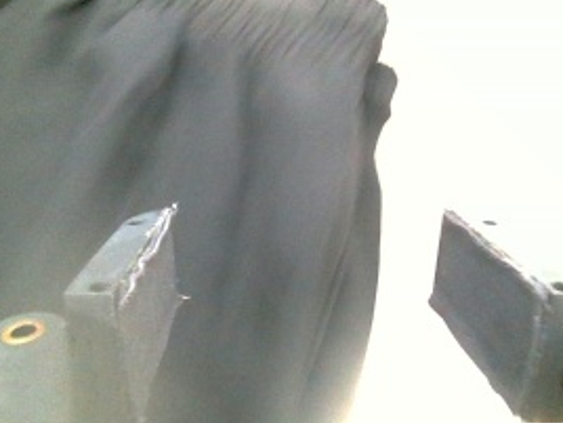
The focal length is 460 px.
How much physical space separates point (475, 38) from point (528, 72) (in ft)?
0.11

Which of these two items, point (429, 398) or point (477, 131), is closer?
point (429, 398)

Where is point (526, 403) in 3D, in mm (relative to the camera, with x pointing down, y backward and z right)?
(30, -72, 38)

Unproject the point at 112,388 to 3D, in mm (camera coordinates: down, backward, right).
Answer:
(24, -62, -23)

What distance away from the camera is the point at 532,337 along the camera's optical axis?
0.234ft

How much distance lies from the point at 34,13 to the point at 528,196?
28.7 centimetres

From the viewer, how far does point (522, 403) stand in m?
0.07

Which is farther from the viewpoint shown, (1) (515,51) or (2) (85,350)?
(1) (515,51)

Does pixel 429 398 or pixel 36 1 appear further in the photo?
pixel 36 1

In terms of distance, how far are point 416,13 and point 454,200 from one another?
5.11 inches

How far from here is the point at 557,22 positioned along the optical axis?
26.0 centimetres

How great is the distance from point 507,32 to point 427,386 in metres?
0.20

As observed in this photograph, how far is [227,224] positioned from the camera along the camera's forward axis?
19.4cm

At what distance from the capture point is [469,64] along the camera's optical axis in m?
0.24

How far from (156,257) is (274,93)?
155mm

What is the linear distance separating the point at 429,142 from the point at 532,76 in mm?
74

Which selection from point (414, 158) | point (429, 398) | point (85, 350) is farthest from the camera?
point (414, 158)

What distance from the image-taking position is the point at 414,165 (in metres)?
0.20

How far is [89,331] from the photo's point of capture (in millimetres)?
64

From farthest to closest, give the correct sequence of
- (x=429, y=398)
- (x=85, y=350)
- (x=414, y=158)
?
(x=414, y=158) > (x=429, y=398) > (x=85, y=350)

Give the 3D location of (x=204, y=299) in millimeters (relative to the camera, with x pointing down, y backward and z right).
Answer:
(34, -177, -30)

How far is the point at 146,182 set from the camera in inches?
8.27

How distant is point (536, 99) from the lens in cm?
22.6
